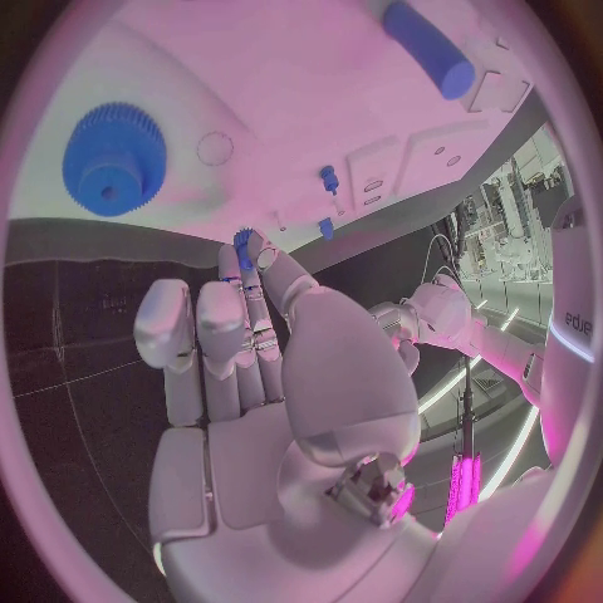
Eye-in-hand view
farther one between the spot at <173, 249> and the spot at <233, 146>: the spot at <173, 249>
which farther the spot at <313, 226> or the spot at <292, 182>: the spot at <313, 226>
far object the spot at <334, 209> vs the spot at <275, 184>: the spot at <334, 209>
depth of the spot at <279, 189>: 149 millimetres
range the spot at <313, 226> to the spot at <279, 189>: 122 millimetres
